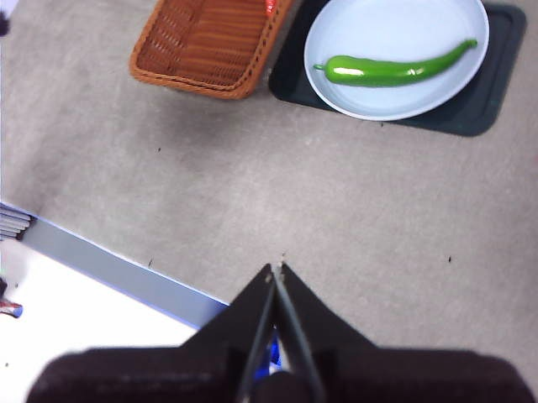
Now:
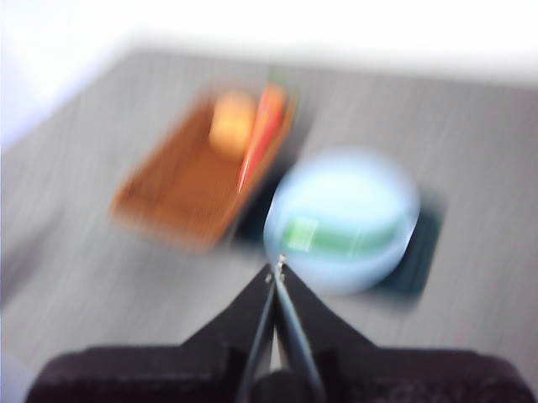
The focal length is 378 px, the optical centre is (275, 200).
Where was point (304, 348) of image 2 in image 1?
on the gripper
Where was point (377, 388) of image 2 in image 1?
on the gripper
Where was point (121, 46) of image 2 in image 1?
out of view
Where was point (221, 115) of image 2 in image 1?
out of view
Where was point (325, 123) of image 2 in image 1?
out of view
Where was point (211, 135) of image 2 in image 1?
out of view
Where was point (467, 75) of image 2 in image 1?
out of view
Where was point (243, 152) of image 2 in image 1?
out of view
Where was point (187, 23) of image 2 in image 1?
out of view
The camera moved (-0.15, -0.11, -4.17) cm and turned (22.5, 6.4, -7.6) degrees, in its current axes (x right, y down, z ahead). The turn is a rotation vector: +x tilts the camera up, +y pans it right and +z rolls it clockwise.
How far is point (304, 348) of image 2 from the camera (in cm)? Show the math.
In image 1: it moves with the camera, so can't triangulate
Estimated depth ≈ 8.1 cm
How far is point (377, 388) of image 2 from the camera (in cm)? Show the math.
In image 1: it moves with the camera, so can't triangulate
Estimated depth ≈ 5.3 cm
